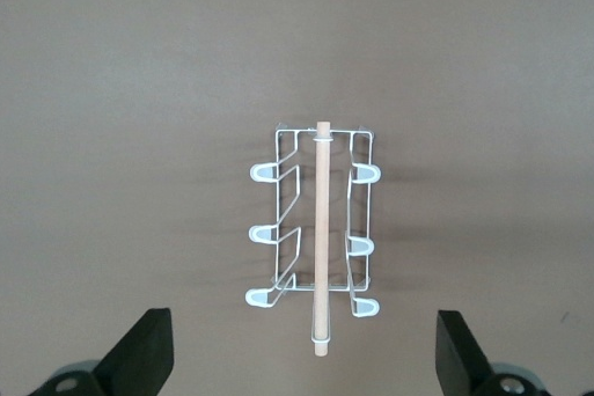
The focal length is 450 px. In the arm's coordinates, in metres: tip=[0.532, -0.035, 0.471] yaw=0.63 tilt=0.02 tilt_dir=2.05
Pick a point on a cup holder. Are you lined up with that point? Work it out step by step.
Cup holder: at (319, 231)
Where the gripper would land: (322, 208)
Error right in the picture: about -0.003 m
Error up in the picture: about -0.023 m
Picture right, in the arm's axes = (cos(yaw), sin(yaw)) = (cos(0.63), sin(0.63)) = (0.808, 0.589)
Picture up, in the arm's axes = (-sin(yaw), cos(yaw)) = (-0.589, 0.808)
Move = error right * picture right + error up * picture up = -0.003 * (0.808, 0.589) + (-0.023) * (-0.589, 0.808) = (0.011, -0.020) m
Target = tip + move = (0.532, -0.035) + (0.011, -0.020) = (0.543, -0.055) m
Length of the move = sqrt(0.011^2 + (-0.020)^2) = 0.023 m
Lined up (within 0.02 m)? 0.023 >= 0.02, so no
